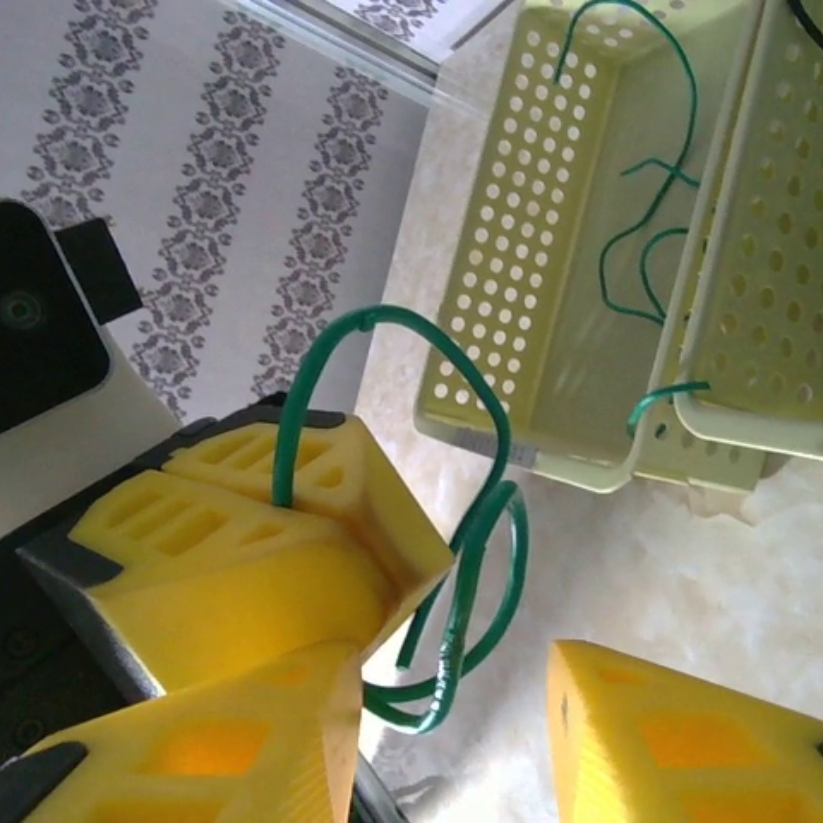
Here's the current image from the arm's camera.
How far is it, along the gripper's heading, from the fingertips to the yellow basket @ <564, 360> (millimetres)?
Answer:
339 mm
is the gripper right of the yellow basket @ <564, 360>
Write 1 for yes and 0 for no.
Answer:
0
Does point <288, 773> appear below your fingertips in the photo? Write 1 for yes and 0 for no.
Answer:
1
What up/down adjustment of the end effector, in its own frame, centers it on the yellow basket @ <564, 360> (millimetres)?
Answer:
down by 83 mm
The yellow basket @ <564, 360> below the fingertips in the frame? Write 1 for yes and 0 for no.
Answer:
0
